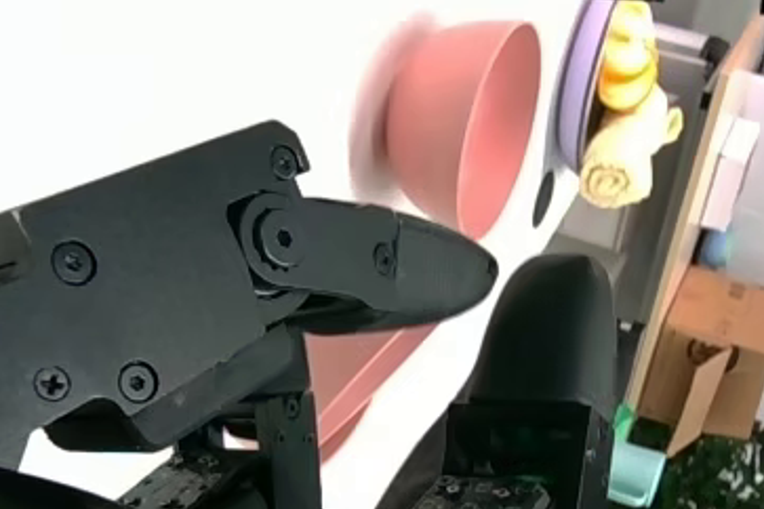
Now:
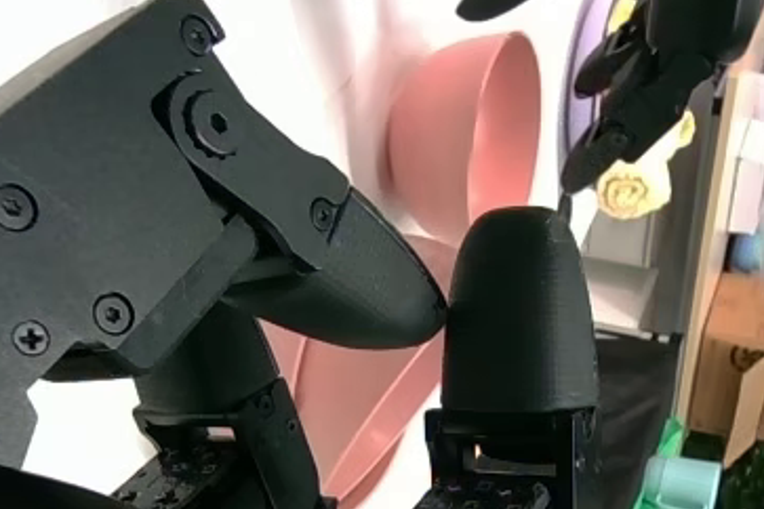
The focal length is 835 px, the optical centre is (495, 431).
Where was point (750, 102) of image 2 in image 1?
[738, 100]
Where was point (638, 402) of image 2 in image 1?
hidden
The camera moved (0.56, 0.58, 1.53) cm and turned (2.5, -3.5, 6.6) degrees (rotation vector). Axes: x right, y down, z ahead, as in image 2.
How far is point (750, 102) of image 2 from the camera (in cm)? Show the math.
In image 1: (738, 100)
Lens distortion: small
With the camera's turn undone = (738, 100) rotated by (-2.5, 3.5, -6.6) degrees = (752, 107)
Parallax in y = 107 − 102 = 5 px, too small to triangulate
Depth by eye ≈ 156.1 cm
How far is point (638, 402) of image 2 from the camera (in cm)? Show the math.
In image 1: hidden, so can't triangulate
Depth by eye ≈ 105.5 cm
